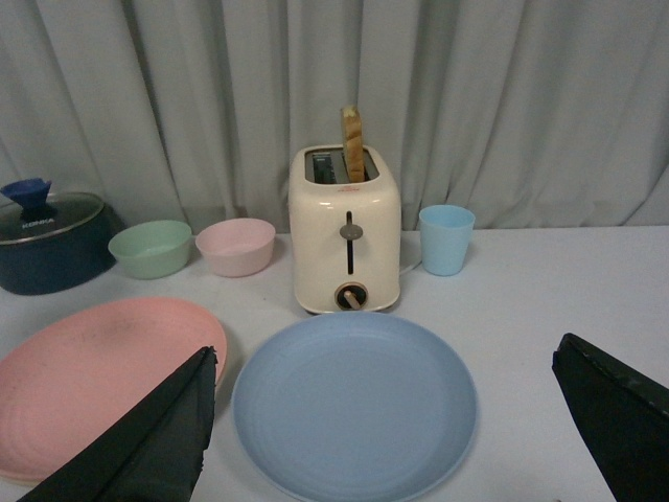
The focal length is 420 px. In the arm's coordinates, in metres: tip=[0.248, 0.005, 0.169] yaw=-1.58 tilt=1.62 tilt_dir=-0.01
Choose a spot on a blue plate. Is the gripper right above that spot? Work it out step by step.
Blue plate: at (355, 402)
Where the gripper would land: below the picture
Error right in the picture ≈ 0.004 m
Error up in the picture ≈ 0.209 m
Picture right, in the arm's axes = (cos(yaw), sin(yaw)) = (cos(-1.58), sin(-1.58)) = (-0.009, -1.000)
Picture up, in the arm's axes = (-sin(yaw), cos(yaw)) = (1.000, -0.009)
Move = error right × picture right + error up × picture up = 0.004 × (-0.009, -1.000) + 0.209 × (1.000, -0.009) = (0.209, -0.006) m
Target = tip + move = (0.248, 0.005) + (0.209, -0.006) = (0.457, -0.001) m
Distance to move = √(0.209² + (-0.006)²) = 0.209 m
Lined up (within 0.02 m)? 0.209 ≥ 0.02, so no
